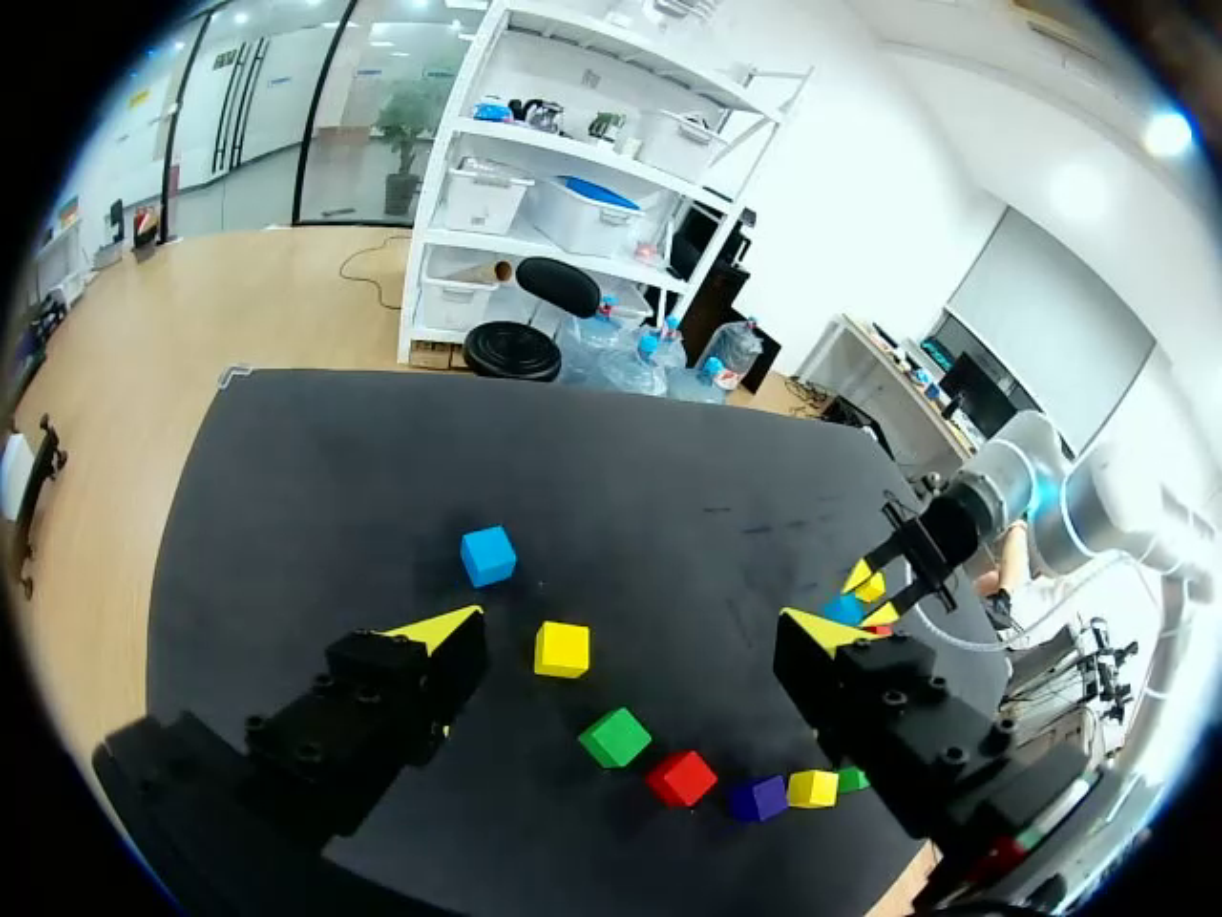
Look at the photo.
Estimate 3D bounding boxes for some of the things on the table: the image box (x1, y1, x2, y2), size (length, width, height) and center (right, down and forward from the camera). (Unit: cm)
- green cube: [579, 707, 651, 768], [3.3, 3.2, 2.9], [-0.3, 18.0, 21.2] cm

